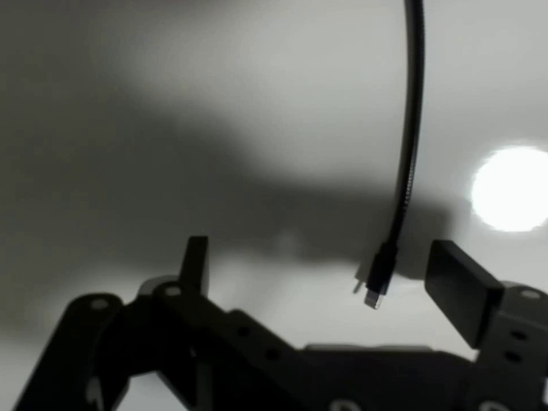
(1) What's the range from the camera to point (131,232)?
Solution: 17.4 cm
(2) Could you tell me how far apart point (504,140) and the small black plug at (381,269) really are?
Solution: 6.6 cm
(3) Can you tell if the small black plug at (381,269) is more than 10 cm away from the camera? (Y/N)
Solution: Y
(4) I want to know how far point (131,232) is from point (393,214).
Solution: 10.8 cm
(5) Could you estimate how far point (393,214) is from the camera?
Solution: 17.0 cm
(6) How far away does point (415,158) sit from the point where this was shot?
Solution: 16.2 cm
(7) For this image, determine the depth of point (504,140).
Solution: 16.2 cm
